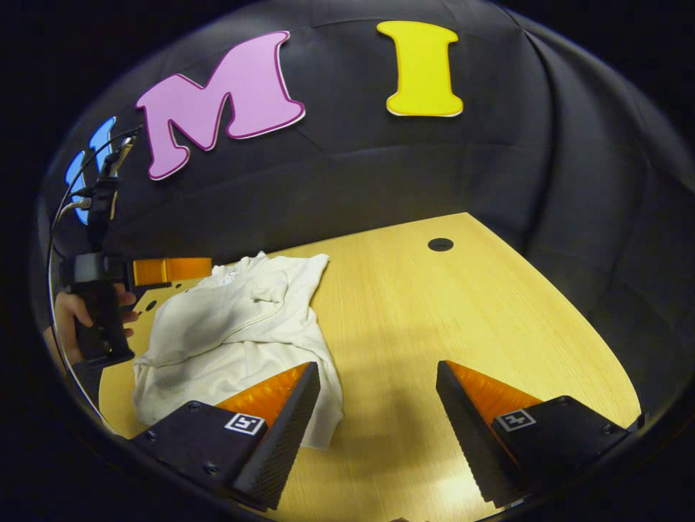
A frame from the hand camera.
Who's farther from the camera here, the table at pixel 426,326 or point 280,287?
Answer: point 280,287
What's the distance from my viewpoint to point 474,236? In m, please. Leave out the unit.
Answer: 0.459
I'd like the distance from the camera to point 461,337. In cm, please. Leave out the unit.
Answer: 25.8
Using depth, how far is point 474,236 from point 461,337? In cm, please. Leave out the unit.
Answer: 30.0
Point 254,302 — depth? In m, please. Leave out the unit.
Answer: 0.409
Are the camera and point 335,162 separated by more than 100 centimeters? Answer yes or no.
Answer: no
